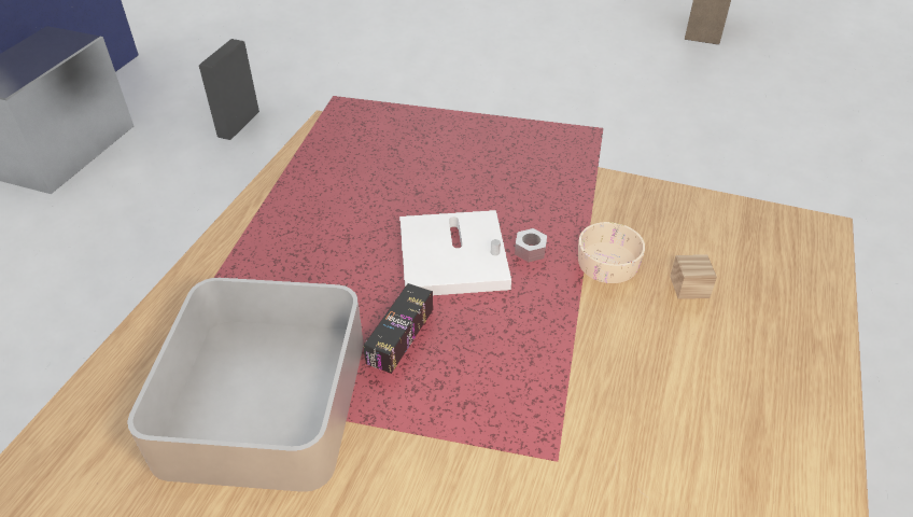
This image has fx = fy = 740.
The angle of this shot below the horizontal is 43°.
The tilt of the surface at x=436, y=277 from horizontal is 0°.
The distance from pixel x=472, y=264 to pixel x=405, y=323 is 115 mm.
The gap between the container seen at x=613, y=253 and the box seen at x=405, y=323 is 165 mm.
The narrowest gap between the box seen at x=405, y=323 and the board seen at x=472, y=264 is 7 mm.
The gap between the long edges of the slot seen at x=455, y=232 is 11 mm.
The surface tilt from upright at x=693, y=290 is 0°.
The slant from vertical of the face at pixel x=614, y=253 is 90°.
